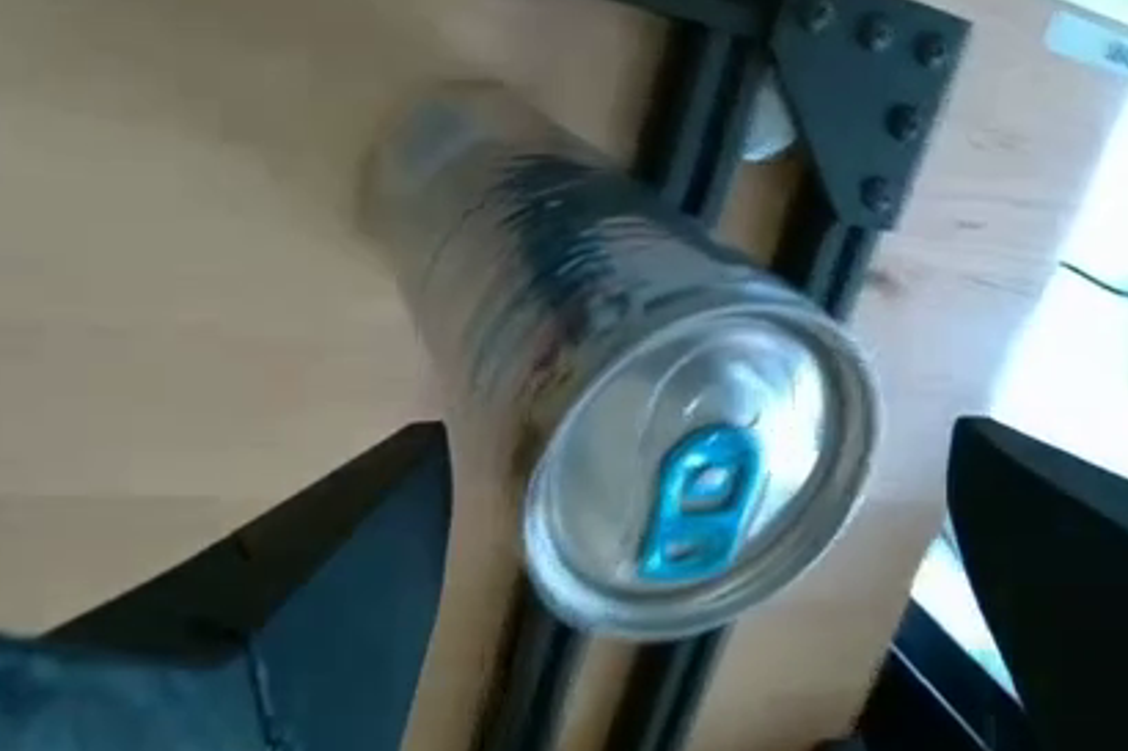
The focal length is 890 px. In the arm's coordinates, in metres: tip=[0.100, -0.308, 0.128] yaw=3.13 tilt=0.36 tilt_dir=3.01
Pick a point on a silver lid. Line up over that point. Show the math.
Silver lid: at (700, 477)
Going straight down, the gripper lands at: (680, 456)
Offset right in the picture: about 0.003 m
Offset up in the picture: about -0.003 m
Picture right, in the arm's axes = (cos(yaw), sin(yaw)) = (cos(3.13), sin(3.13)) = (-1.000, 0.012)
Picture up, in the arm's axes = (-sin(yaw), cos(yaw)) = (-0.012, -1.000)
Move = offset right * picture right + offset up * picture up = 0.003 * (-1.000, 0.012) + (-0.003) * (-0.012, -1.000) = (-0.003, 0.003) m
Target = tip + move = (0.100, -0.308) + (-0.003, 0.003) = (0.097, -0.305) m
Distance to move = sqrt((-0.003)^2 + 0.003^2) = 0.004 m
Lined up before the move (within 0.02 m)? 0.004 < 0.02, so yes
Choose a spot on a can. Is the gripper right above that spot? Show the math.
Can: at (661, 386)
Going straight down, the gripper lands at: (680, 456)
Offset right in the picture: about -0.001 m
Offset up in the picture: about 0.009 m
Picture right, in the arm's axes = (cos(yaw), sin(yaw)) = (cos(3.13), sin(3.13)) = (-1.000, 0.012)
Picture up, in the arm's axes = (-sin(yaw), cos(yaw)) = (-0.012, -1.000)
Move = offset right * picture right + offset up * picture up = -0.001 * (-1.000, 0.012) + 0.009 * (-0.012, -1.000) = (0.001, -0.009) m
Target = tip + move = (0.100, -0.308) + (0.001, -0.009) = (0.101, -0.317) m
Distance to move = sqrt(0.001^2 + (-0.009)^2) = 0.009 m
Lined up (within 0.02 m)? 0.009 < 0.02, so yes
